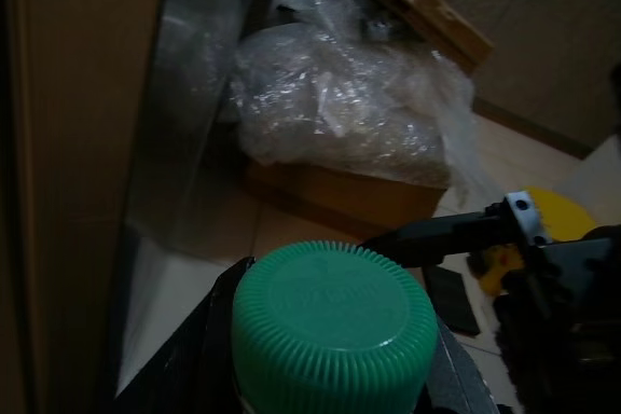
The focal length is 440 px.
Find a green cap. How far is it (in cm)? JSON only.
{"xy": [334, 333], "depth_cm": 6.3}
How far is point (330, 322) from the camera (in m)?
0.065
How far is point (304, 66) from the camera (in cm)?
88.9
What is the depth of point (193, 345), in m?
0.075
